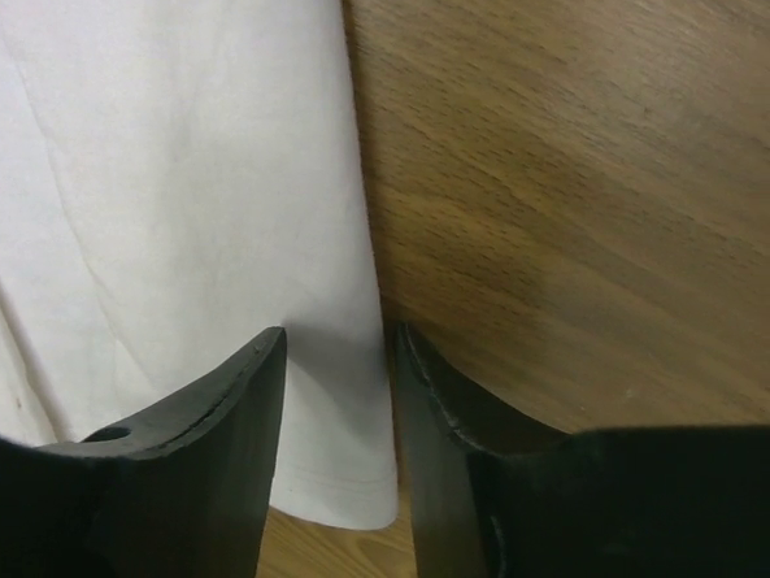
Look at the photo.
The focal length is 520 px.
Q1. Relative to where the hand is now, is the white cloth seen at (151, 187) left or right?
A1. left

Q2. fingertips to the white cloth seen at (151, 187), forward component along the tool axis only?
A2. 3.0 cm

